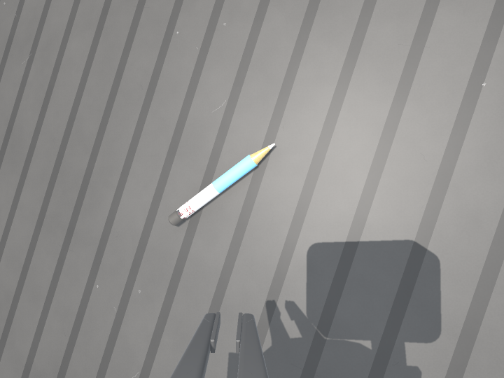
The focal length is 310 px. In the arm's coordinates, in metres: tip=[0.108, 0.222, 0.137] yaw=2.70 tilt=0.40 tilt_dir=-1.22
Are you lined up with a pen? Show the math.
Pen: pixel (218, 186)
Going straight down, the gripper lands at: (283, 271)
Offset right in the image ≈ -0.043 m
Offset up in the image ≈ 0.055 m
Image right, in the arm's axes = (cos(yaw), sin(yaw)) = (cos(2.70), sin(2.70)) = (-0.904, 0.427)
Image up, in the arm's axes = (-sin(yaw), cos(yaw)) = (-0.427, -0.904)
Move = offset right × image right + offset up × image up = -0.043 × (-0.904, 0.427) + 0.055 × (-0.427, -0.904) = (0.015, -0.068) m
Goal = tip + move = (0.108, 0.222) + (0.015, -0.068) = (0.123, 0.154) m
Length of the move = √(0.015² + (-0.068)²) = 0.070 m
Lined up (within 0.02 m)? 0.070 ≥ 0.02, so no
